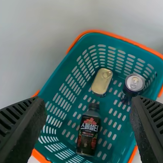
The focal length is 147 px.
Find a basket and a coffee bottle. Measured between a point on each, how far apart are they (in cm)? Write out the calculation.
Basket: pixel (136, 49), depth: about 43.3 cm
Coffee bottle: pixel (88, 136), depth: about 44.4 cm
Difference across the image: about 29.5 cm
Depth difference = 44.4 - 43.3 = 1.1 cm
Distance = sqrt(difference across the image^2 + depth difference^2) = sqrt(29.5^2 + 1.1^2) = 29.5 cm
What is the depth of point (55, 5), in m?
0.420
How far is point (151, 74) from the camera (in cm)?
45.7
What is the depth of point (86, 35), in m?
0.426
